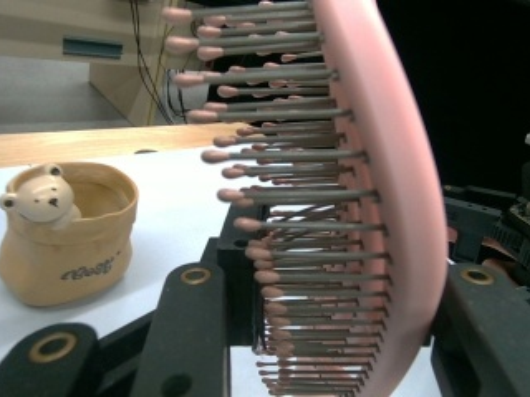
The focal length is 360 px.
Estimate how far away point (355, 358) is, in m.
0.084
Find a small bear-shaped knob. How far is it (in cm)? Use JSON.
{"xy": [40, 200], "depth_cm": 19.5}
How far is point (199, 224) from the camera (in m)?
0.376
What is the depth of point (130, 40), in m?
1.423
